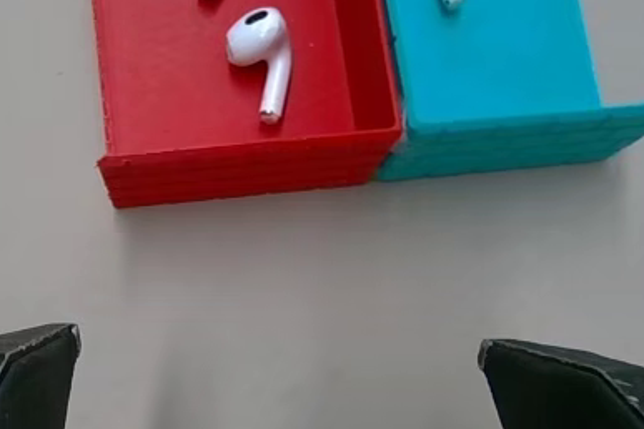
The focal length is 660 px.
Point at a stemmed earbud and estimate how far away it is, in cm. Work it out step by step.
Pixel: (257, 39)
Endpoints: (252, 11), (271, 123)
Apparent span = sqrt((271 - 252)^2 + (123 - 11)^2) = 114 px
Physical span ≈ 3.1 cm
Distance from the camera = focal length * physical span / apparent span = 660 * 3.1 / 114 = 17.9 cm
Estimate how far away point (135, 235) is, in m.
0.17
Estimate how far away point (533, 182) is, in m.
0.18
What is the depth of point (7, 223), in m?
0.17
